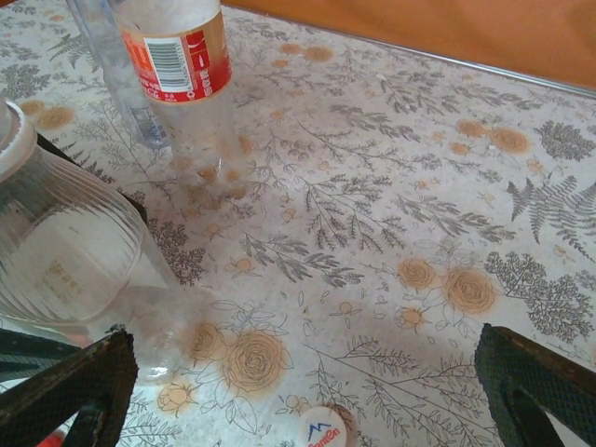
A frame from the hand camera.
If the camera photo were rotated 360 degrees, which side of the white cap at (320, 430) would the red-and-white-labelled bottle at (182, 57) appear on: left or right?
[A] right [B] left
B
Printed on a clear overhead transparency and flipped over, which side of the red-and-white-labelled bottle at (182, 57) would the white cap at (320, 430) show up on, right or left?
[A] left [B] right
A
